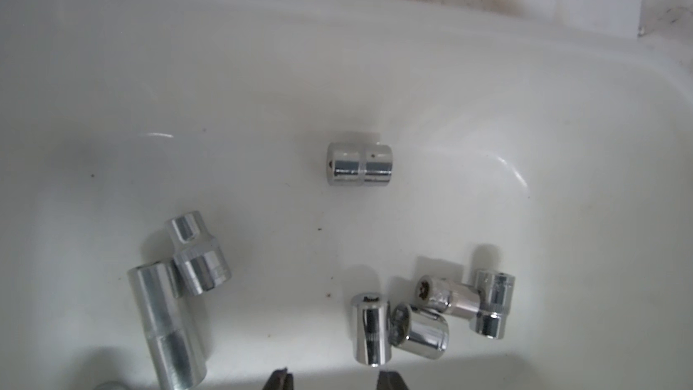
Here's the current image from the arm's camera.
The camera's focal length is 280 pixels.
- In an unaltered print of this photo, which half, right or left, should you tell a friend to check for the tall socket at column 167, row 330? Return JSON.
- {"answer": "left"}
- Tap the single socket at column 360, row 163 on its side farthest from the stubby socket at column 198, row 251. Does it scoot left or right as the camera sees it? Return JSON.
- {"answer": "left"}
- If a robot sorting these two by position mixed up its rule and ordered them right-to-left instead of left-to-right, which comes first, the stubby socket at column 198, row 251 or the single socket at column 360, row 163? Return JSON.
- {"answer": "the single socket"}
- Is the tall socket at column 167, row 330 in the direction the gripper goes when it moves left in the camera image? Return JSON.
- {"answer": "yes"}
- After applying np.flipud to the image, which would appear lower, the tall socket at column 167, row 330 or the stubby socket at column 198, row 251? Return JSON.
- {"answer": "the stubby socket"}
